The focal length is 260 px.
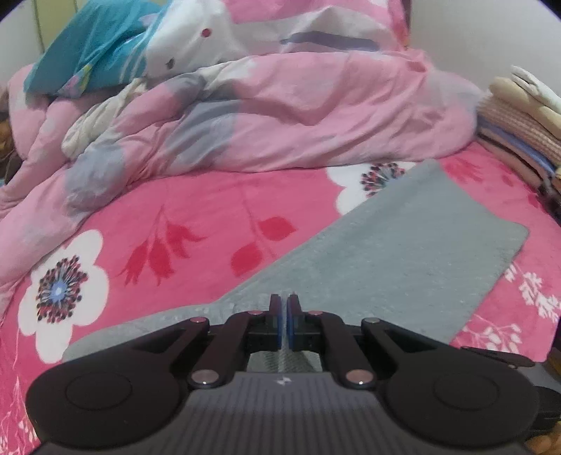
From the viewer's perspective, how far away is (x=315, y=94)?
1.490ft

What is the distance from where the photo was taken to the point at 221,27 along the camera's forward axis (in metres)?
0.391

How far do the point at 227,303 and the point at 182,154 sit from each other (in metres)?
0.319

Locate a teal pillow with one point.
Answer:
(94, 46)

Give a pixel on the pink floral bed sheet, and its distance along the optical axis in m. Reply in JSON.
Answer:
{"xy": [175, 217], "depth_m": 0.404}

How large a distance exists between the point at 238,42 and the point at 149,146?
284 mm

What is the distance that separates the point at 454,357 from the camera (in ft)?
0.201

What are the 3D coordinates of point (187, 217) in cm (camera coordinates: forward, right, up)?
(40.4, -15.5, 3.5)

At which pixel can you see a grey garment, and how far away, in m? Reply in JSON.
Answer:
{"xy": [403, 245], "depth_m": 0.334}

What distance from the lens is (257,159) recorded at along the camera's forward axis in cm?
45.0

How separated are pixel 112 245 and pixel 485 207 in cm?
66.7

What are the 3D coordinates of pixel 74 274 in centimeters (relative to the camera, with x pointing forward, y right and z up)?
(33.2, -34.9, -6.1)

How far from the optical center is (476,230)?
0.339m

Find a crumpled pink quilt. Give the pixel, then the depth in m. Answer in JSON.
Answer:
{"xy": [280, 112], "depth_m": 0.461}

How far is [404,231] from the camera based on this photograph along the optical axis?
1.150ft

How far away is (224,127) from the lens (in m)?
0.446

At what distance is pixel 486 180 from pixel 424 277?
1.160ft

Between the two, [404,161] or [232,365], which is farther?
[404,161]

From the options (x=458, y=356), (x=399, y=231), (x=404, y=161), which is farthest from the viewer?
(x=404, y=161)

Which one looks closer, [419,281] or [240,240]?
[419,281]

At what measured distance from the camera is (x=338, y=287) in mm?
298
